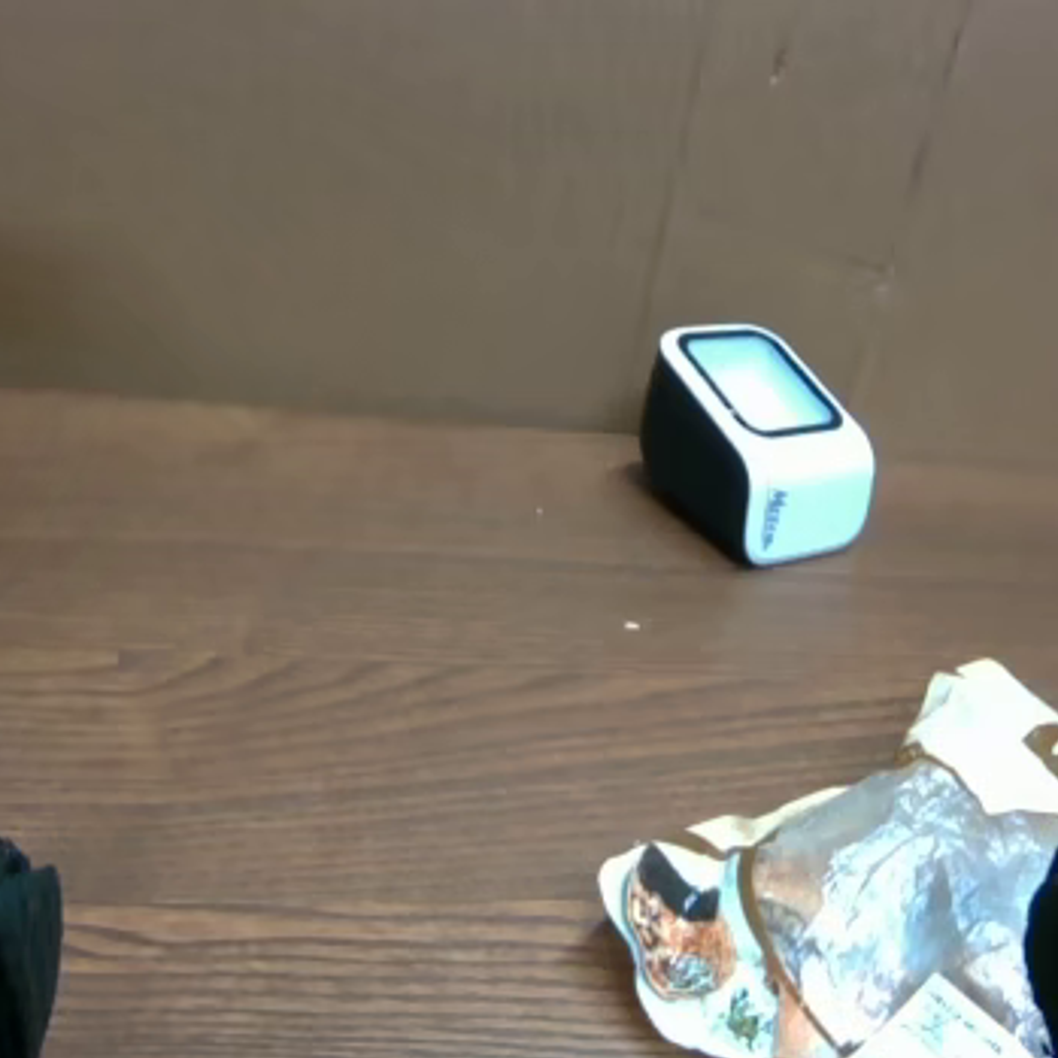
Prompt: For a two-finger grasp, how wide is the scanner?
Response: Around 12.3cm

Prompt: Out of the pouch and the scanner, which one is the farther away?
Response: The scanner

